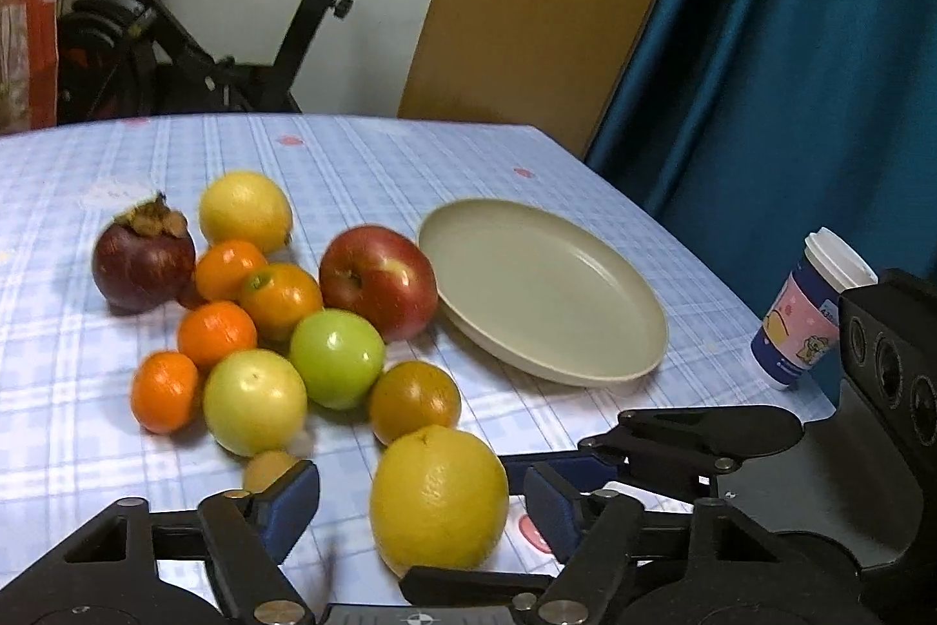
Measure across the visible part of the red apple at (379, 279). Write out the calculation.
Real span ≈ 7.0 cm
Endpoints: (327, 249), (434, 311)
Apparent span = √((434 - 327)² + (311 - 249)²) = 124 px
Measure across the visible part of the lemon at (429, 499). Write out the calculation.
Real span ≈ 4.8 cm
Endpoints: (370, 506), (507, 491)
Apparent span = √((507 - 370)² + (506 - 491)²) = 138 px
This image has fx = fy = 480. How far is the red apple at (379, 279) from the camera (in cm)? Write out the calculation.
Distance = focal length · real span / apparent span = 480 · 7.0 / 124 = 27.1 cm
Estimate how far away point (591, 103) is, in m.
0.678
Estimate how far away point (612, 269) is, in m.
0.391
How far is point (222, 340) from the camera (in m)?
0.211
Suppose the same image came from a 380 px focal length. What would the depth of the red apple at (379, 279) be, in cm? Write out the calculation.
Distance = focal length · real span / apparent span = 380 · 7.0 / 124 = 21.5 cm
